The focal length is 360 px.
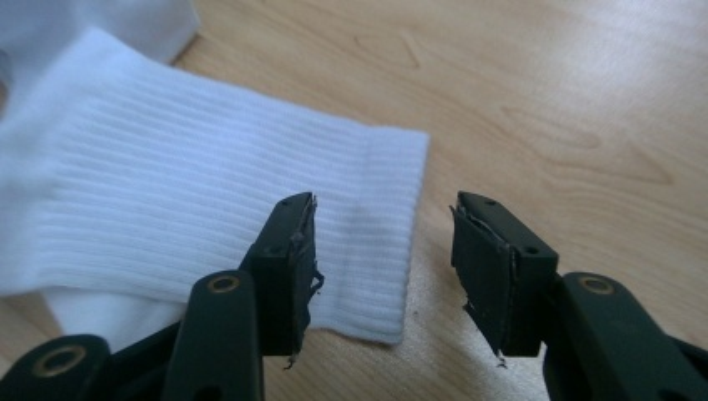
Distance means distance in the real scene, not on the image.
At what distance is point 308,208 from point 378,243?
37 millimetres

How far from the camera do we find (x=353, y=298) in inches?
4.41

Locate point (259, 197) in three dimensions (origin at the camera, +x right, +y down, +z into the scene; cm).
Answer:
(-3.1, -0.1, 12.1)

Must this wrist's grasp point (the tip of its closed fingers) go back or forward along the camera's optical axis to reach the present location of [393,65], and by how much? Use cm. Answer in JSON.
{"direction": "forward", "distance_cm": 3.8}

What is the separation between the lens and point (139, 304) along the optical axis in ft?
0.337

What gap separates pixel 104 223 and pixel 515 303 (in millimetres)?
122

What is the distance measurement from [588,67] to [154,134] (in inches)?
6.78

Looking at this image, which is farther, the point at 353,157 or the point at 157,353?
the point at 353,157

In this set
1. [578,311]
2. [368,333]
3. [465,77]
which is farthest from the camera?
[465,77]

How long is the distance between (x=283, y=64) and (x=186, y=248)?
3.33 inches

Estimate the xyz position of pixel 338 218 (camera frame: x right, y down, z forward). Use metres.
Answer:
(-0.005, 0.006, 0.122)

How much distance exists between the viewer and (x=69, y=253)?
0.113m

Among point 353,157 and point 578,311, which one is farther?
point 353,157

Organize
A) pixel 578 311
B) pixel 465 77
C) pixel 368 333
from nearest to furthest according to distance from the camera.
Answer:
pixel 578 311 → pixel 368 333 → pixel 465 77

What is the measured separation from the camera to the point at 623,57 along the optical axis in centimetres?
15.0

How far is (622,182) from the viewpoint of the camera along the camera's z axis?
0.414 ft

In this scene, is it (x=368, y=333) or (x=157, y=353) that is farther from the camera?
(x=368, y=333)

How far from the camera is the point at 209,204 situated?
0.121m

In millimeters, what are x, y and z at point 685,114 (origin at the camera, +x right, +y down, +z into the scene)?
(126, -33, 137)

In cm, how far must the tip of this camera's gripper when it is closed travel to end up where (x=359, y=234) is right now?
1.1

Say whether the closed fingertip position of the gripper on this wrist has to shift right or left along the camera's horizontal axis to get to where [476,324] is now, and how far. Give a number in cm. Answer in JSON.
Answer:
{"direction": "right", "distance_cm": 2.5}

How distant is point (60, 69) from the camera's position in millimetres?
133

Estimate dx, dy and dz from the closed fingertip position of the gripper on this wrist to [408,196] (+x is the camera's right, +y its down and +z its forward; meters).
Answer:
(0.009, -0.008, 0.009)

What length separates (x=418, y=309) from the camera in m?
0.111

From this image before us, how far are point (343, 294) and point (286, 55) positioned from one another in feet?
0.336

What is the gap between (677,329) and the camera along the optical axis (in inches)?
4.20

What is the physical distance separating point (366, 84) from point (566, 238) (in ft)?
0.302
